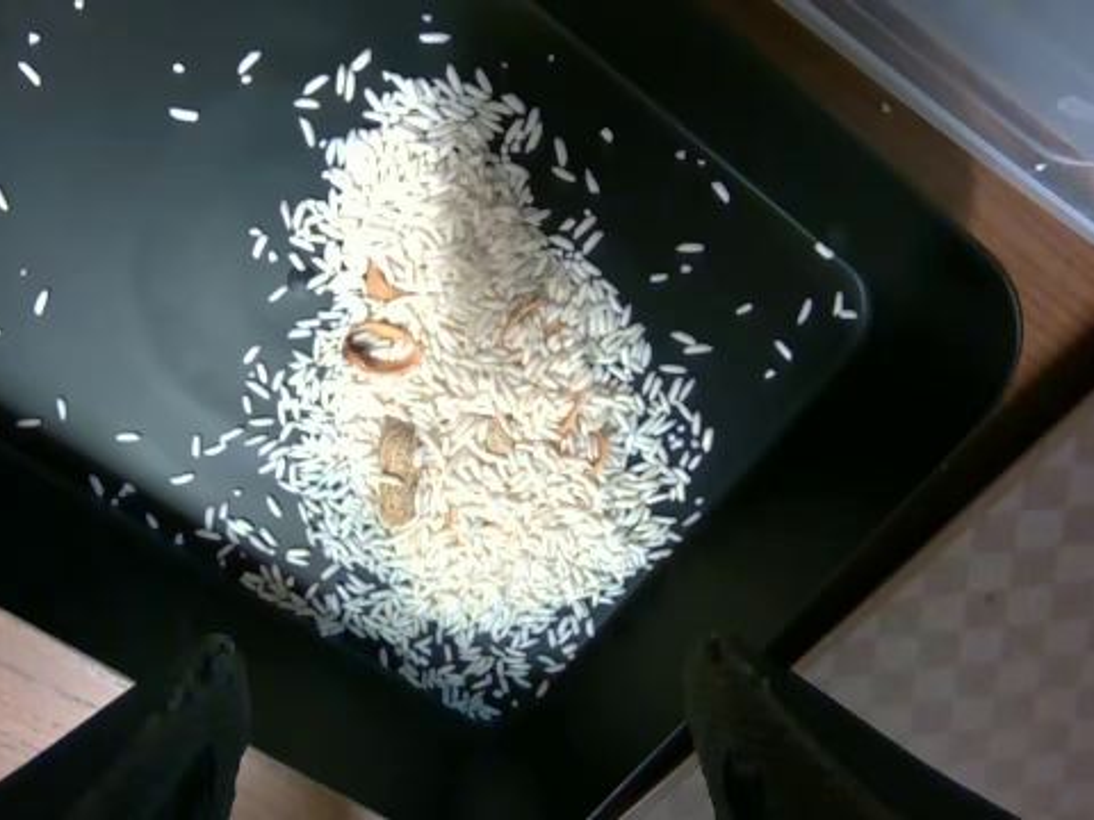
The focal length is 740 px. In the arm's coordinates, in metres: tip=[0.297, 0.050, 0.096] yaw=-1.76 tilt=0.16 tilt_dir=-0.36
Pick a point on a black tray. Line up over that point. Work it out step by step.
Black tray: at (144, 192)
Spot straight below the gripper: (448, 429)
Gap right in the image ≈ -0.072 m
Gap up in the image ≈ 0.058 m
Image right, in the arm's axes = (cos(yaw), sin(yaw)) = (cos(-1.76), sin(-1.76)) = (-0.188, -0.982)
Image up, in the arm's axes = (-sin(yaw), cos(yaw)) = (0.982, -0.188)
Move = gap right × image right + gap up × image up = -0.072 × (-0.188, -0.982) + 0.058 × (0.982, -0.188) = (0.070, 0.060) m
Target = tip + move = (0.297, 0.050) + (0.070, 0.060) = (0.367, 0.110) m
Length of the move = √(0.070² + 0.060²) = 0.092 m
Lined up to begin with (within 0.02 m)? 0.092 ≥ 0.02, so no
